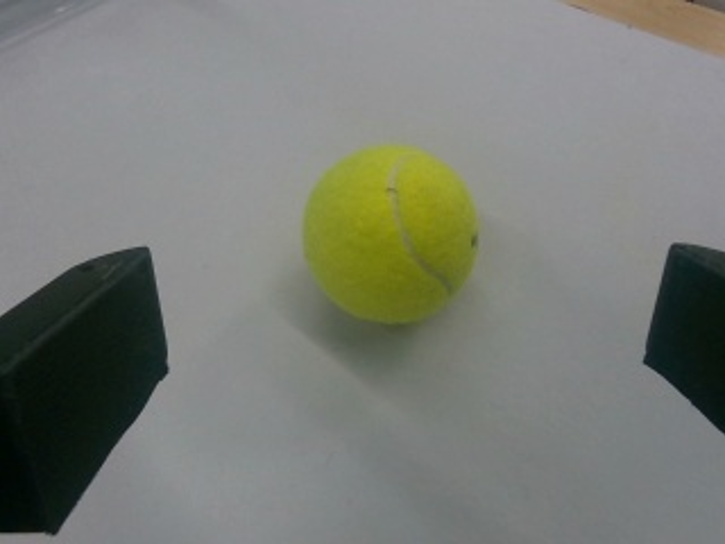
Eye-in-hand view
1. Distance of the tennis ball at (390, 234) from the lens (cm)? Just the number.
16
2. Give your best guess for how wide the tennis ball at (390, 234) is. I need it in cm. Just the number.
6
